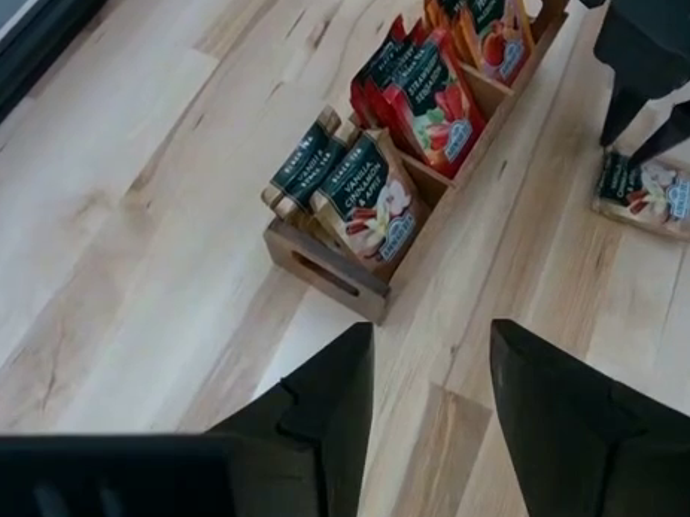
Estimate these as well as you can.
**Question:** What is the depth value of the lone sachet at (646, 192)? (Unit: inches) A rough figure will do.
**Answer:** 13

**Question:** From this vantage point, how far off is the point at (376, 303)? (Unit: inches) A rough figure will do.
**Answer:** 10

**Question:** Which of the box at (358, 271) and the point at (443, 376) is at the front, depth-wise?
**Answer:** box at (358, 271)

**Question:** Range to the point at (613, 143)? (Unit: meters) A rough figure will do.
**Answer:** 0.34

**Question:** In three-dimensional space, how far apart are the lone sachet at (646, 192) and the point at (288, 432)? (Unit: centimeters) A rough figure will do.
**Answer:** 35

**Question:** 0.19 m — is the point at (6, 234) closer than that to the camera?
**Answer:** no

